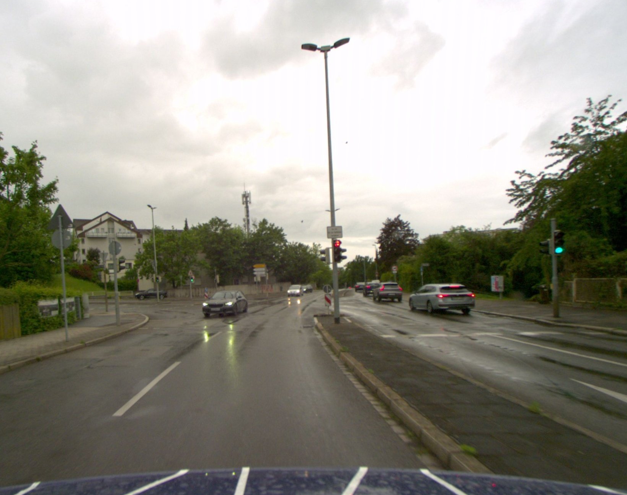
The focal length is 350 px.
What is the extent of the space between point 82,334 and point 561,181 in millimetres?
27734

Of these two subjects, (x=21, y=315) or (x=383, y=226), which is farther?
(x=383, y=226)

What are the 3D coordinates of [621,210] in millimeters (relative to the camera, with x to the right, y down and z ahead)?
(16255, -1768, 23160)

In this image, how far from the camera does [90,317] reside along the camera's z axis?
1765 cm

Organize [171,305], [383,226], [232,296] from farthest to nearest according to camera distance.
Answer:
[383,226] → [171,305] → [232,296]

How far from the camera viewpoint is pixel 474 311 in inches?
662

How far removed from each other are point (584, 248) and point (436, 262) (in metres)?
21.7

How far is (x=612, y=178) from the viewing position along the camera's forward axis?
2292 cm

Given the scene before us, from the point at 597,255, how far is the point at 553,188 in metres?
10.2

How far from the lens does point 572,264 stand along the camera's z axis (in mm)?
19052

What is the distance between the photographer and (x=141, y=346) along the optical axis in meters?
9.33

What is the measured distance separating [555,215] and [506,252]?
69.3 ft

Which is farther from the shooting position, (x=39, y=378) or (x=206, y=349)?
(x=206, y=349)

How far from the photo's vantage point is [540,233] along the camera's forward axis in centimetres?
2423

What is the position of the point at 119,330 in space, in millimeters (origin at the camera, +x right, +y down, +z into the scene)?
(-7665, 3202, 12231)

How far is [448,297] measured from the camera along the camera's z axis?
16848 mm

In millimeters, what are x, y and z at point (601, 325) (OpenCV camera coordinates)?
(8797, 2565, 12740)

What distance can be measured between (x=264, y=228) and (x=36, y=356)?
5777 centimetres

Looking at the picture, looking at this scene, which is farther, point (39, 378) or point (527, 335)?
point (527, 335)

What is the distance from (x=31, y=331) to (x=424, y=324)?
49.0ft

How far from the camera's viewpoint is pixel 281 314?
2010cm

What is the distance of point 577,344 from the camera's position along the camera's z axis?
1008cm

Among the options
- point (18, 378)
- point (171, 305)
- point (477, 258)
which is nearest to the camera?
point (18, 378)
